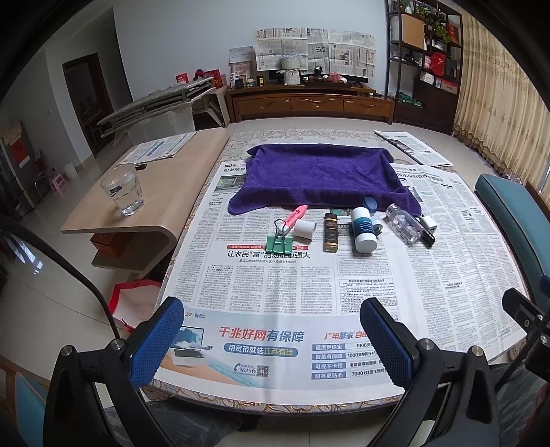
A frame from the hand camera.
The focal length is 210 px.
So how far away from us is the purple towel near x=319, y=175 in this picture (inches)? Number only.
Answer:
18
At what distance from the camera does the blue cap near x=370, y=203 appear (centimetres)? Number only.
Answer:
35
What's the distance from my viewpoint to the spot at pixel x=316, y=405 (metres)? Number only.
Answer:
0.19
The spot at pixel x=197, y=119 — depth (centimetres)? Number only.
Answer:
197
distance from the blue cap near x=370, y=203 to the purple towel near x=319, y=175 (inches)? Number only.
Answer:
6
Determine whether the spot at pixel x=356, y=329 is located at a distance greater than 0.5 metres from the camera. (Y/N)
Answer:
N
